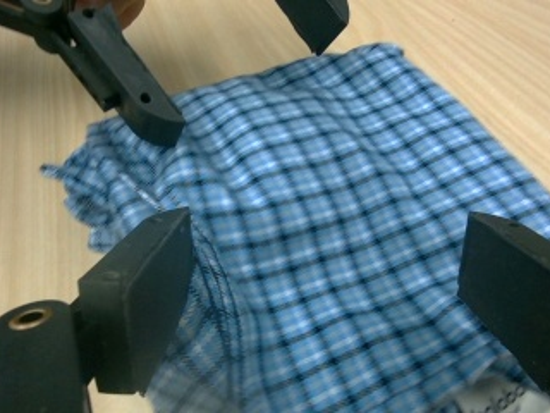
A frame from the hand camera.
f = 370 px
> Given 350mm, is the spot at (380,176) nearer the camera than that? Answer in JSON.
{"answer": true}
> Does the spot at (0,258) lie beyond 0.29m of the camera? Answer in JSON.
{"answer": false}
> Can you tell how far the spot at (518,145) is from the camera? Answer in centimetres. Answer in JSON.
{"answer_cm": 17.4}
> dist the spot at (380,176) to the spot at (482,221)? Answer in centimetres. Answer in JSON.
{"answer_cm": 6.6}
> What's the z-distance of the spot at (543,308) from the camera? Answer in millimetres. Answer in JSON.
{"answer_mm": 61}
